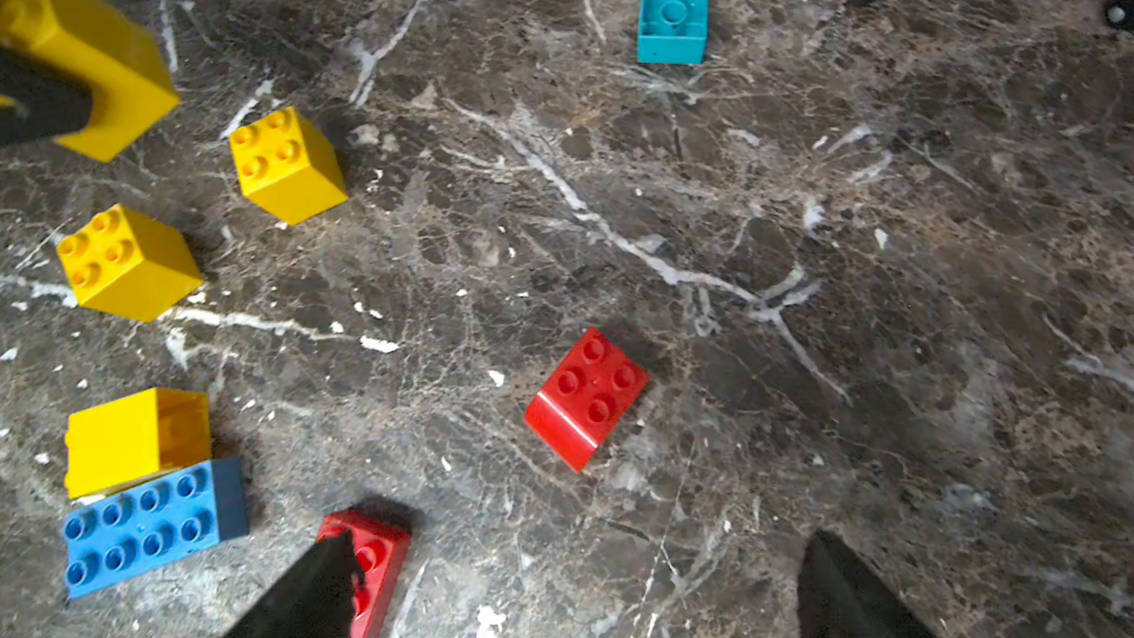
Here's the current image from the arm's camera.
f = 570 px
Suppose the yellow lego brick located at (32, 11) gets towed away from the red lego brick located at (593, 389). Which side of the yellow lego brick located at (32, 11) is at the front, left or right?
left
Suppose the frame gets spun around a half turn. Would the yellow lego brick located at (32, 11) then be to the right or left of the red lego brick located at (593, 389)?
right
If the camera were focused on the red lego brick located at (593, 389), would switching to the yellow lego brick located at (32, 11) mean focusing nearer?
yes
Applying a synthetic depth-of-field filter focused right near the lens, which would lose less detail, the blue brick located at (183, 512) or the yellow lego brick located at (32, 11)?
the yellow lego brick
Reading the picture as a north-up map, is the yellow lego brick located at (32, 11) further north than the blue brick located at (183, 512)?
yes
